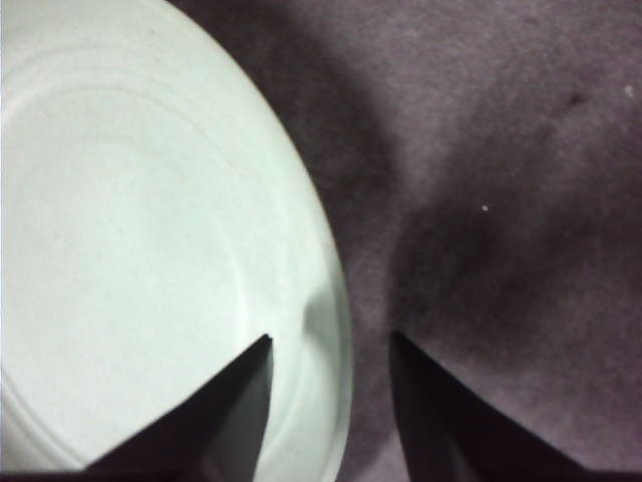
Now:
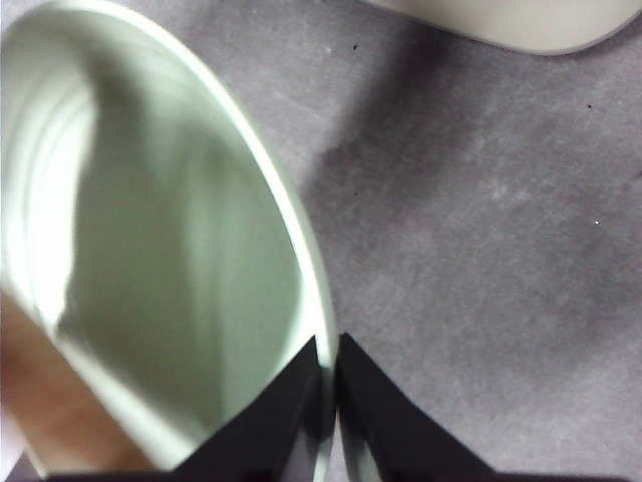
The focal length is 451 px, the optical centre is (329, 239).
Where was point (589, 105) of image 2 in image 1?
out of view
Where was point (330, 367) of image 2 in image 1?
moved
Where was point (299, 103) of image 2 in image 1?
out of view
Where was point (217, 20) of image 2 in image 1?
out of view
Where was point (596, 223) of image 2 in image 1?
[484, 211]
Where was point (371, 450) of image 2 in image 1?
on the gripper
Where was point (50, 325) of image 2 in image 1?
out of view
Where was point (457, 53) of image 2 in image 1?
out of view
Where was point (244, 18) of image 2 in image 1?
out of view
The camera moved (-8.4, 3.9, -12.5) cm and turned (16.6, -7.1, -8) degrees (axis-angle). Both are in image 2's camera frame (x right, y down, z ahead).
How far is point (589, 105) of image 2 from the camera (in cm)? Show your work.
Match in image 1: out of view, so can't triangulate
Depth ≈ 23.8 cm
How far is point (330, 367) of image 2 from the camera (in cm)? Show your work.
Match in image 1: it moved, so can't triangulate
Depth ≈ 10.5 cm
